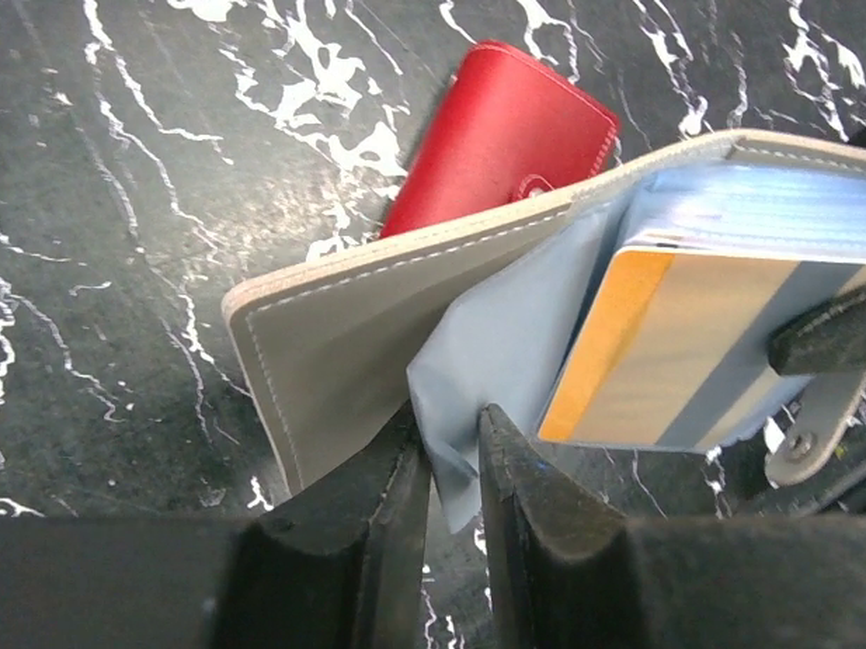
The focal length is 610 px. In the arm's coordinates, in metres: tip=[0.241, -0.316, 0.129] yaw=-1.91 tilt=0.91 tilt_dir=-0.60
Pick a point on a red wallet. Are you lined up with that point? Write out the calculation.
Red wallet: pixel (520, 132)
Going straight down, the gripper lands at: (452, 415)
Gap right in the picture ~ 0.051 m
Gap up in the picture ~ 0.099 m
Picture right, in the arm's axes = (cos(yaw), sin(yaw)) = (cos(-1.91), sin(-1.91)) = (-0.333, -0.943)
Picture up, in the arm's axes = (-sin(yaw), cos(yaw)) = (0.943, -0.333)
Move = gap right * picture right + gap up * picture up = 0.051 * (-0.333, -0.943) + 0.099 * (0.943, -0.333) = (0.076, -0.081) m
Goal = tip + move = (0.241, -0.316) + (0.076, -0.081) = (0.317, -0.397) m
Distance to move = sqrt(0.076**2 + (-0.081)**2) = 0.111 m
Lined up (within 0.02 m)? 0.111 >= 0.02, so no
